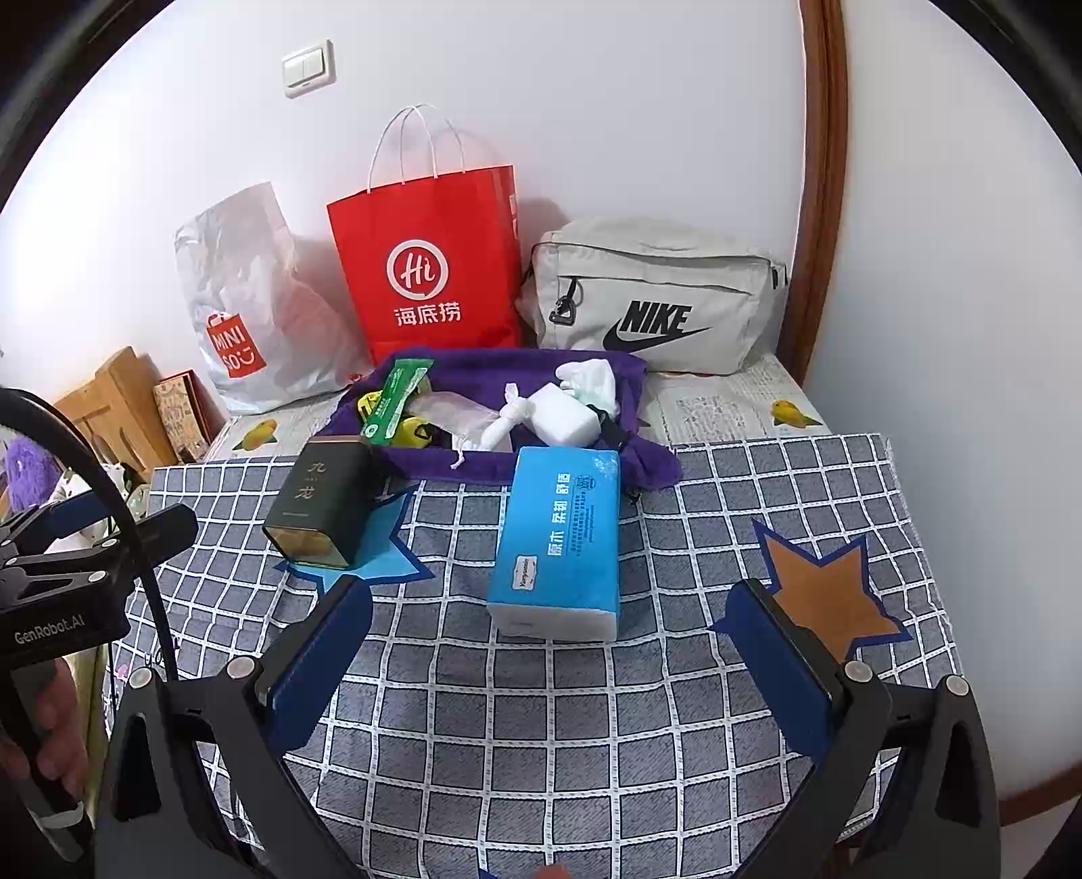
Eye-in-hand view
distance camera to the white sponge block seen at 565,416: 0.42 meters
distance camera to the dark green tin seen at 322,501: 0.33 meters
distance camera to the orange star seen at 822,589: 0.30 meters
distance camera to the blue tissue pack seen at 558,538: 0.30 meters
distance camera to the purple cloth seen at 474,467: 0.40 meters
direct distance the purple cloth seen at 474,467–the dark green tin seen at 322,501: 0.15 meters
